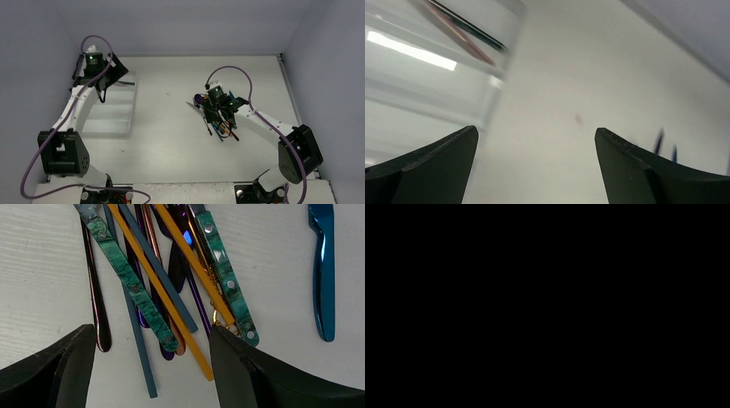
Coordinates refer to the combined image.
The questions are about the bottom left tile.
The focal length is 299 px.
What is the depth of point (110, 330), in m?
0.236
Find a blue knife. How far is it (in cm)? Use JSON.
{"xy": [319, 223], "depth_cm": 23.1}
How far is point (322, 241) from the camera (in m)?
0.235
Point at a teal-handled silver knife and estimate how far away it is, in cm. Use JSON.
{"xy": [119, 269], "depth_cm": 21.5}
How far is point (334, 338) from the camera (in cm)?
25.6
